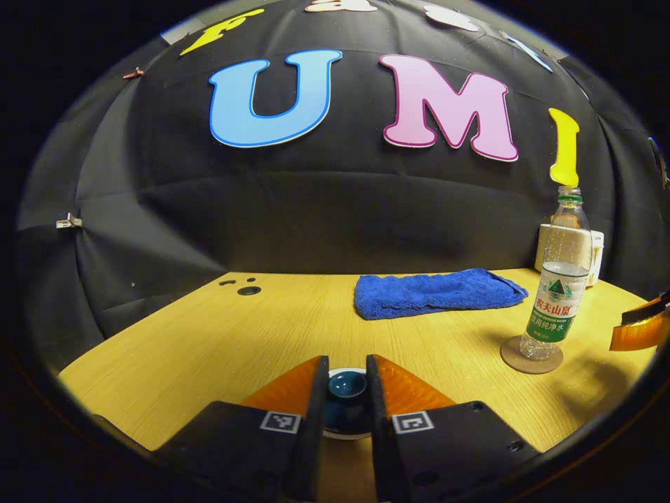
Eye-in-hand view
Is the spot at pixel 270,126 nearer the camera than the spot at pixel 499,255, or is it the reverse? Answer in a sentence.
Comparing the spot at pixel 270,126 and the spot at pixel 499,255, the smaller distance from the camera belongs to the spot at pixel 270,126.

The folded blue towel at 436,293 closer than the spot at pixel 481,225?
yes

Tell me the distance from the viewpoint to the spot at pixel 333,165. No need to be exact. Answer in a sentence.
In camera coordinates, the spot at pixel 333,165 has a depth of 0.44 m.

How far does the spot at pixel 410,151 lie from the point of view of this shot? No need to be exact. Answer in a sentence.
Along the camera's viewing axis, the spot at pixel 410,151 is 0.42 m out.

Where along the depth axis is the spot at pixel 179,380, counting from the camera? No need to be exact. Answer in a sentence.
Looking through the camera, the spot at pixel 179,380 is about 0.17 m away.

